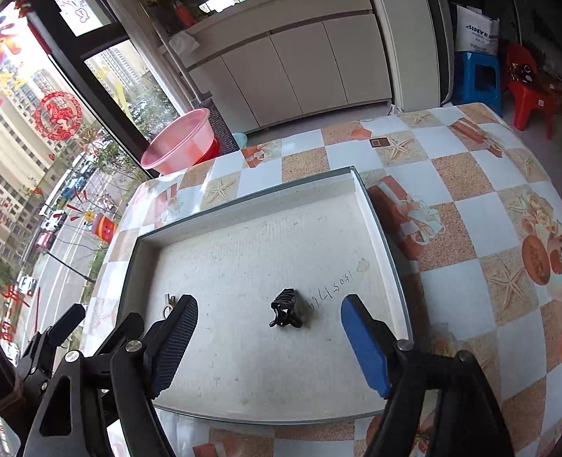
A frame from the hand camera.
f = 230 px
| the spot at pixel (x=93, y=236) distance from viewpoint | 72.5 centimeters |
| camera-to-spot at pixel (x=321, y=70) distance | 107.3 centimeters |
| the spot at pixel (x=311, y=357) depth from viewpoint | 16.3 centimeters |
